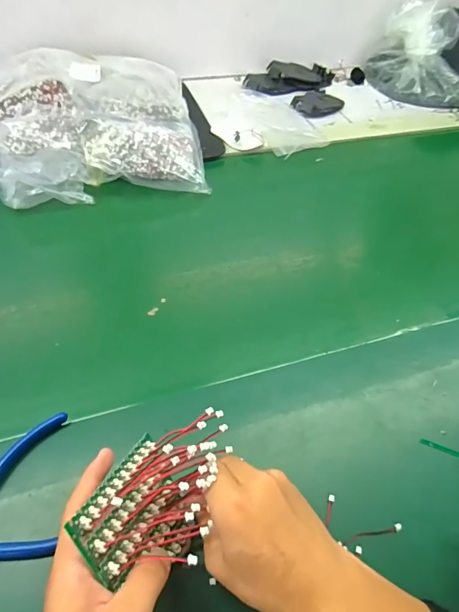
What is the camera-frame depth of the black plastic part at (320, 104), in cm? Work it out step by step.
Edge pixels: (290, 104), (344, 104)
Real size across the view ≈ 10.3 cm
Apparent size = 344 - 290 = 54 px
Focal length ≈ 390 px
Distance = focal length * real size / apparent size = 390 * 10.3 / 54 = 74.4 cm
